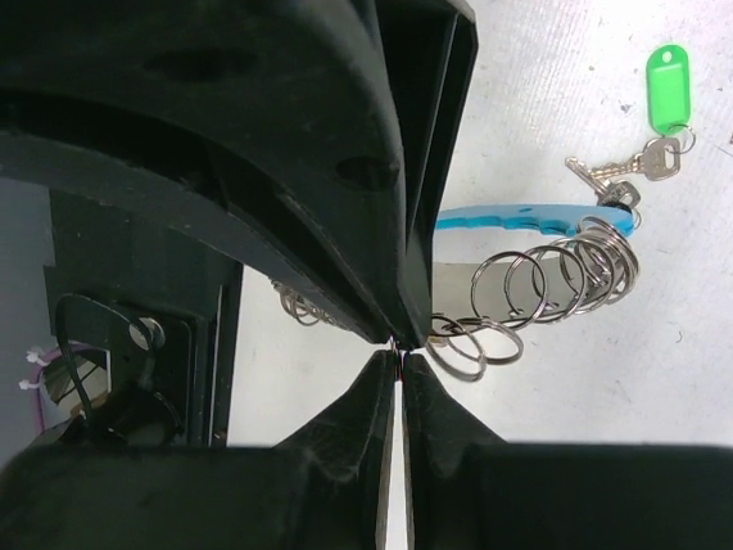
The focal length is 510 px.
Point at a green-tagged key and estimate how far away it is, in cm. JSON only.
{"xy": [669, 70], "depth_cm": 28.7}
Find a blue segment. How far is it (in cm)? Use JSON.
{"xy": [520, 212], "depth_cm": 31.4}
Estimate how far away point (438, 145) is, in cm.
12.0
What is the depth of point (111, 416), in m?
0.382
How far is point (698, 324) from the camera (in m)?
0.347
